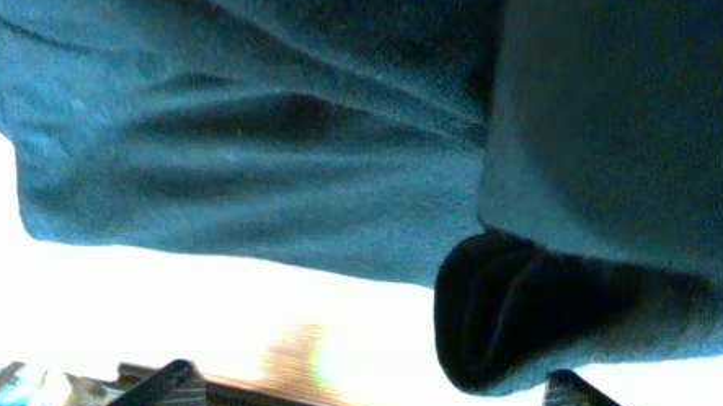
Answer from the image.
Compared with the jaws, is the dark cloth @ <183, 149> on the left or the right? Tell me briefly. Easy: left.
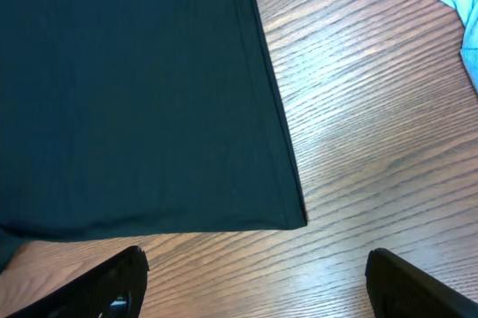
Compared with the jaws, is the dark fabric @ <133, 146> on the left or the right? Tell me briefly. Easy: left.
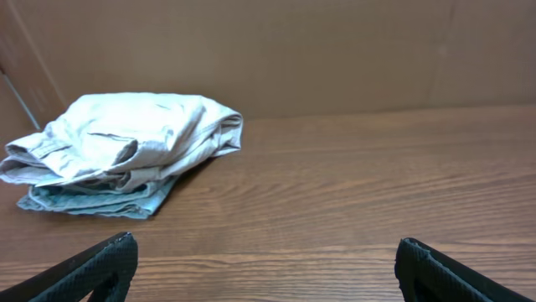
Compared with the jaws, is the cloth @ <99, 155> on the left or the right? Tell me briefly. Easy: left.
